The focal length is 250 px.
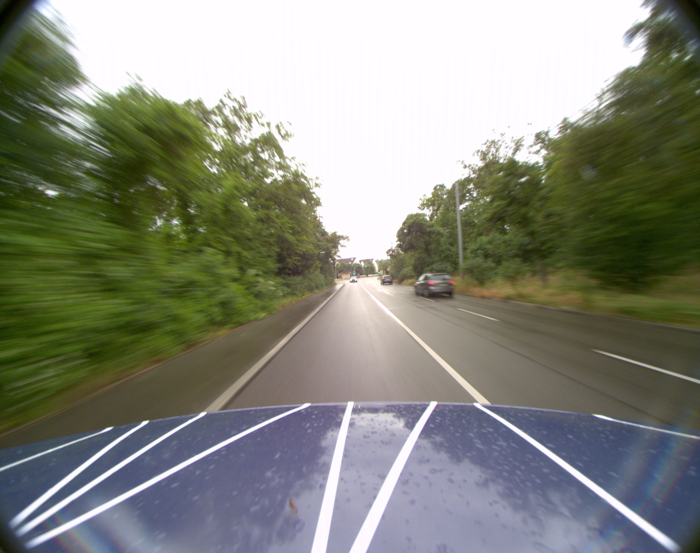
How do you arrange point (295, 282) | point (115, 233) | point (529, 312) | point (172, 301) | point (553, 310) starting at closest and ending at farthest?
1. point (115, 233)
2. point (172, 301)
3. point (553, 310)
4. point (529, 312)
5. point (295, 282)

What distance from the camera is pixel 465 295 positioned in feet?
53.9

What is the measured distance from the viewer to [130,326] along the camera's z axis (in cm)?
429

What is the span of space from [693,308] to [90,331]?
43.0ft

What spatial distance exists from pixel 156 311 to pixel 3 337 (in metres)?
2.44

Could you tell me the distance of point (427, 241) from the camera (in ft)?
88.8

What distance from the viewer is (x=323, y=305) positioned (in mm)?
13426

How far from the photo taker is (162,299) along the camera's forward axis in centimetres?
546

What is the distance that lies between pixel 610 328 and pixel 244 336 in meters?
10.8

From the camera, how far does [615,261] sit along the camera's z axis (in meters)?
7.52

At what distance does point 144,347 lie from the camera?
4.59 meters

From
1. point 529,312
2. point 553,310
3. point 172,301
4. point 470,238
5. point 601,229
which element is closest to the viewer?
point 172,301

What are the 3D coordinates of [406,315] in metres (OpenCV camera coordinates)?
(2.17, 1.45, 9.72)

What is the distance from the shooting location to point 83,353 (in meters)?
3.39

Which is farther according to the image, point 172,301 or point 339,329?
point 339,329

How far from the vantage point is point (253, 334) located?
7.07 meters

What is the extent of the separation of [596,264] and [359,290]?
19230 mm

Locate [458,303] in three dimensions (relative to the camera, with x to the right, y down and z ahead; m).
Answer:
(5.66, 1.26, 12.99)

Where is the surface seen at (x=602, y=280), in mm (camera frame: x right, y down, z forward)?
(8048, 35, 7867)

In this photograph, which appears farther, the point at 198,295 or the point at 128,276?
the point at 198,295

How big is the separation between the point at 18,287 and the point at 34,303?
0.42 metres

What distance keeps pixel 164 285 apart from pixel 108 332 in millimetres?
1743

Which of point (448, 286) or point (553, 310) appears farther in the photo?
point (448, 286)
